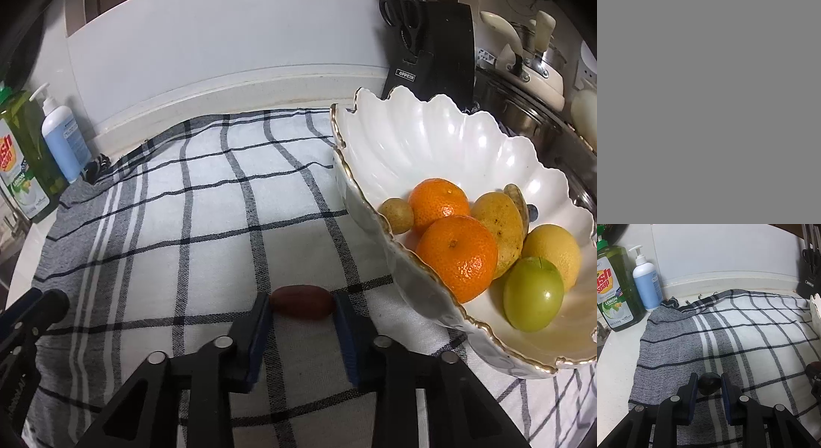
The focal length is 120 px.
**Question:** Is the dark fruit seen at column 709, row 386 located more distant from the camera compared to the spot at column 715, row 321?
[a] Yes
[b] No
**Answer:** b

**Question:** So how far away from us is the spot at column 735, row 441 in this picture?
[a] 20.1 centimetres
[b] 4.5 centimetres
[c] 9.5 centimetres
[d] 42.4 centimetres
**Answer:** c

**Question:** Of the two, the spot at column 679, row 319 and the spot at column 708, row 435, which one is farther back?
[a] the spot at column 679, row 319
[b] the spot at column 708, row 435
**Answer:** a

**Question:** Out of the spot at column 764, row 413 and the spot at column 733, row 305, which one is the farther away?
[a] the spot at column 733, row 305
[b] the spot at column 764, row 413
**Answer:** a

**Question:** Camera distance of the spot at column 785, row 286?
[a] 21.3 centimetres
[b] 37.5 centimetres
**Answer:** b

